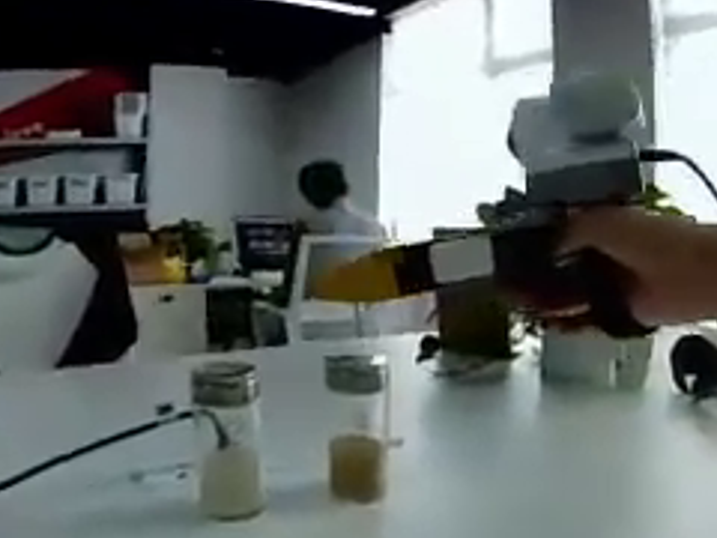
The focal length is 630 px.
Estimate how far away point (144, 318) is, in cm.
272.2
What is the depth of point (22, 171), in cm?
423.7
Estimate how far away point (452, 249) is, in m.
0.31
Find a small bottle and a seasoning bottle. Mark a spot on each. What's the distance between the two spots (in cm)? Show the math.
Small bottle: at (354, 375), depth: about 51.3 cm
Seasoning bottle: at (222, 381), depth: about 46.9 cm
Difference in the image plane: about 9.9 cm
Depth difference = 51.3 - 46.9 = 4.4 cm
Straight-line distance = sqrt(difference in the image plane^2 + depth difference^2) = sqrt(9.9^2 + 4.4^2) = 10.8 cm
